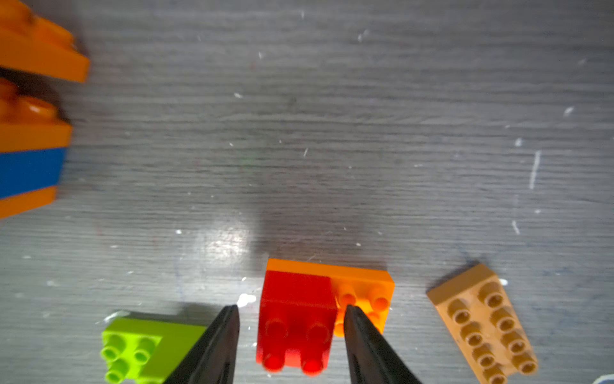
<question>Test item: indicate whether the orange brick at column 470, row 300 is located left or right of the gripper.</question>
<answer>Right!</answer>
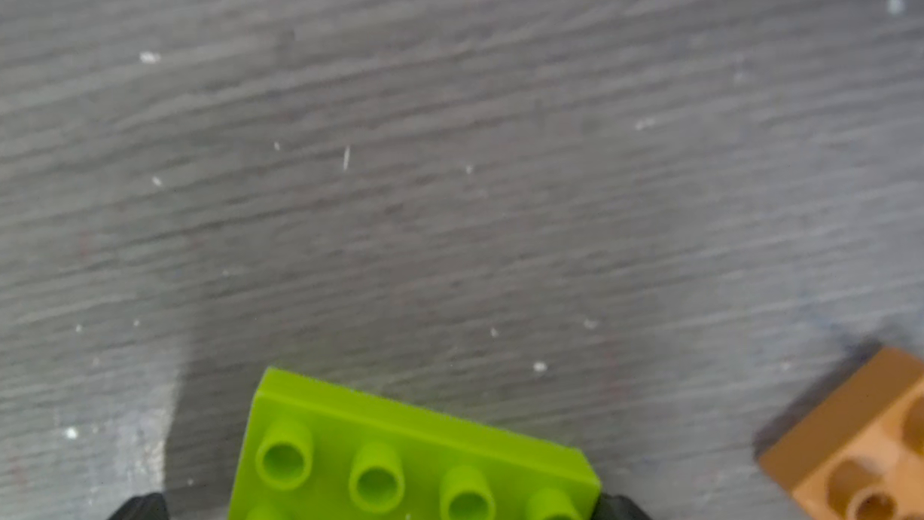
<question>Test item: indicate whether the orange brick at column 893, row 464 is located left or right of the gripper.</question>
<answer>Right!</answer>
